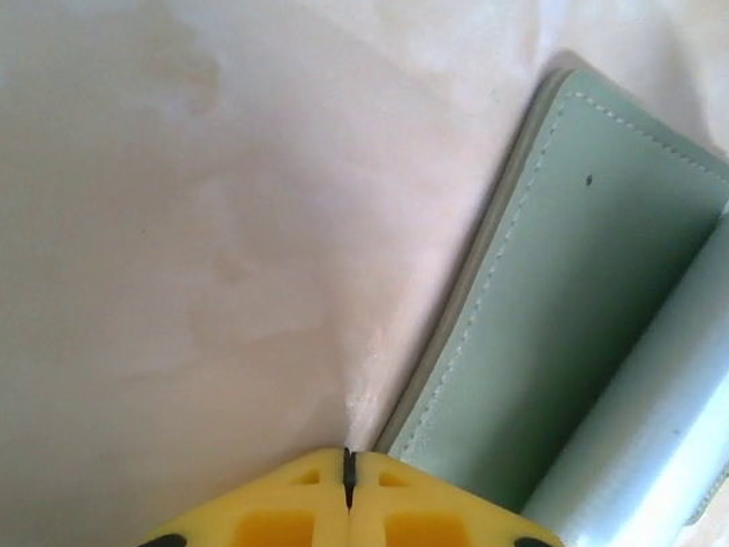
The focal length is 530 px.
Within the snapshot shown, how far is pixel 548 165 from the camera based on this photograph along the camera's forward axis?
0.087 m

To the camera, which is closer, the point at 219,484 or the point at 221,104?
the point at 221,104

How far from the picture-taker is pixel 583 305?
0.105 m

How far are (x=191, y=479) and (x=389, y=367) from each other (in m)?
0.036

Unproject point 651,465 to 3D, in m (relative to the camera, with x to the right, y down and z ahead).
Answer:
(0.060, 0.040, 0.110)

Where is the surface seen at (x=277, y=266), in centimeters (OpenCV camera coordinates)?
(-1.2, -0.1, 7.2)

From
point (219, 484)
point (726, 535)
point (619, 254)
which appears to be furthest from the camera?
point (726, 535)

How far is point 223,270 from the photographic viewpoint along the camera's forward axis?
0.069 m

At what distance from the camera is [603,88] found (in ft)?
0.283

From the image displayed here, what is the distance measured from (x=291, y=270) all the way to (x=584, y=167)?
0.174 feet

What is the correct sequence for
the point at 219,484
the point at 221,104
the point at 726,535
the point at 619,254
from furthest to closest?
the point at 726,535 > the point at 619,254 > the point at 219,484 > the point at 221,104

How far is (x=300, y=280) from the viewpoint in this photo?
75 millimetres

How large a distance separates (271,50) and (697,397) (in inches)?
4.13

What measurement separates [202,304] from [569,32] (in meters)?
0.066

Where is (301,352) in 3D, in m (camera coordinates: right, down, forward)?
(-0.010, 0.012, 0.081)

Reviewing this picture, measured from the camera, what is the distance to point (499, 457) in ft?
0.370

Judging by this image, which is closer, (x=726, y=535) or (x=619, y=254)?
(x=619, y=254)

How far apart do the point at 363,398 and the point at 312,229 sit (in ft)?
0.111

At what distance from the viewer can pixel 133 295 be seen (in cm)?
6.4

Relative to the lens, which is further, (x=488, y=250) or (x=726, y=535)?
(x=726, y=535)

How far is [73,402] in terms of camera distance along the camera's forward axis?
66 mm

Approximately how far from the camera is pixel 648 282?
0.113 metres

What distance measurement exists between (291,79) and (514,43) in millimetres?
34
